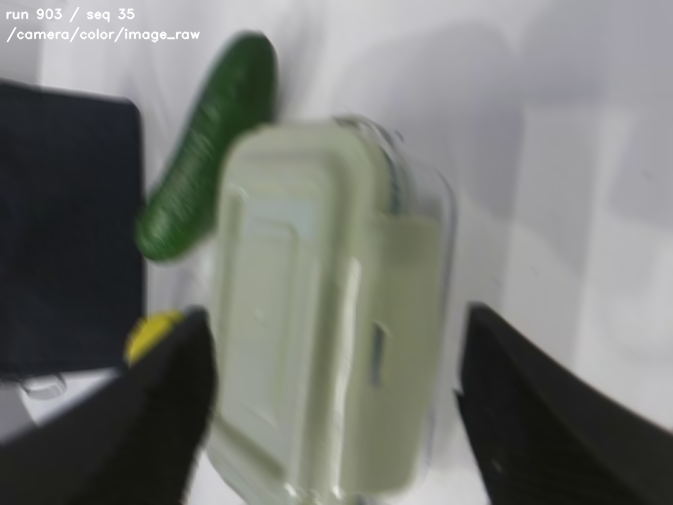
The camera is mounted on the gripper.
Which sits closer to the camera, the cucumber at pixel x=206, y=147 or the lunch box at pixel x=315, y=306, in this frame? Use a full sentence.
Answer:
Between the lunch box at pixel x=315, y=306 and the cucumber at pixel x=206, y=147, the nearer to the camera turns out to be the lunch box.
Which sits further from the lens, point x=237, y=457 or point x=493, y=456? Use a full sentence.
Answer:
Comparing point x=237, y=457 and point x=493, y=456, the more distant object is point x=237, y=457.
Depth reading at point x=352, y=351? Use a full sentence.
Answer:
The z-distance from the camera to point x=352, y=351 is 16 cm.
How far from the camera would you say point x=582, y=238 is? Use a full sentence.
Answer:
The z-distance from the camera to point x=582, y=238 is 17 cm.
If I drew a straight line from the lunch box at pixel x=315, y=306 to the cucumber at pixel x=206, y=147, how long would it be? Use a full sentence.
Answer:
A straight line from the lunch box at pixel x=315, y=306 to the cucumber at pixel x=206, y=147 would be 15 cm long.
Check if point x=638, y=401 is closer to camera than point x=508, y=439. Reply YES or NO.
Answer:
NO
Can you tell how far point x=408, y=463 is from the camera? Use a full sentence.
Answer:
Point x=408, y=463 has a depth from the camera of 17 cm.
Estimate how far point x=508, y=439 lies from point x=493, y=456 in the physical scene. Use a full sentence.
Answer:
Taking depth into account, point x=493, y=456 and point x=508, y=439 are 1 cm apart.
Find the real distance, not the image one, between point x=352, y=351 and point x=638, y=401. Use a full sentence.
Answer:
Point x=352, y=351 and point x=638, y=401 sit about 8 cm from each other.
